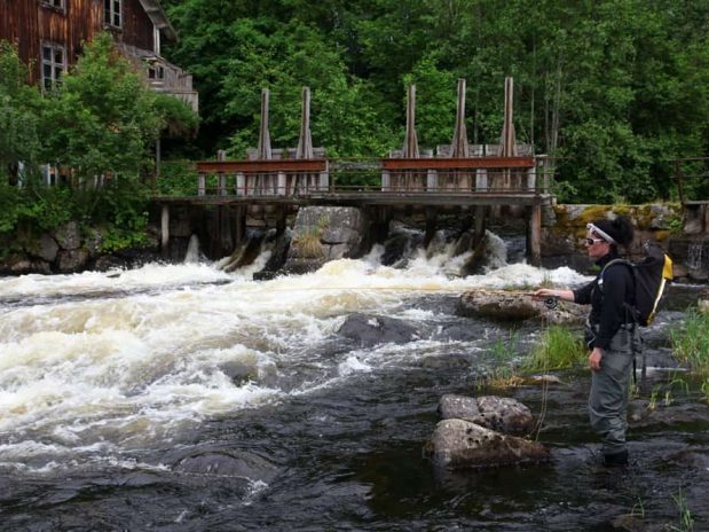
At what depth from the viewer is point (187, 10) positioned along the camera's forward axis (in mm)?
33202

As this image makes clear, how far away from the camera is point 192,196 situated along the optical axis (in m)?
21.4

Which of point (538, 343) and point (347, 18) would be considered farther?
point (347, 18)

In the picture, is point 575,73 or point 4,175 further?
point 575,73

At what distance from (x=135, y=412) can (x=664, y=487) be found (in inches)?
196

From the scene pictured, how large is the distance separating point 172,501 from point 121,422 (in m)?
2.07

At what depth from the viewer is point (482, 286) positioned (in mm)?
16163

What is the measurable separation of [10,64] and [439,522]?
1977 cm

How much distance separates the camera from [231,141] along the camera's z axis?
2840 centimetres

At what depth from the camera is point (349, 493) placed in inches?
222

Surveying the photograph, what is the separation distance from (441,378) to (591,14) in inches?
734

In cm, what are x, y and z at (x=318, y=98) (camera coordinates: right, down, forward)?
(-125, -592, 2642)

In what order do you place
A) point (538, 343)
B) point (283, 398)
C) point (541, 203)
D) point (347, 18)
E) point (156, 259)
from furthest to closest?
1. point (347, 18)
2. point (156, 259)
3. point (541, 203)
4. point (538, 343)
5. point (283, 398)

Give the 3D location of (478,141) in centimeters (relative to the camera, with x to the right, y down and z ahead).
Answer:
(447, -449, 2706)

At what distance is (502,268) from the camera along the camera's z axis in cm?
1831

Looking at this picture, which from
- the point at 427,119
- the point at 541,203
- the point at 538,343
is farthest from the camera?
the point at 427,119

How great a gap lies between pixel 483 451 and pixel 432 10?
2506cm

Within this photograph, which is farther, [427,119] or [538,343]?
[427,119]

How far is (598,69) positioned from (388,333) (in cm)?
1640

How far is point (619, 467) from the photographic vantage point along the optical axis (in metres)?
5.87

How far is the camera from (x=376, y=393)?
8258 mm

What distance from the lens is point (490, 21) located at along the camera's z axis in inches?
998

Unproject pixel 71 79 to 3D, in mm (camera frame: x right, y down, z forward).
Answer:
(-7806, -5135, 20654)
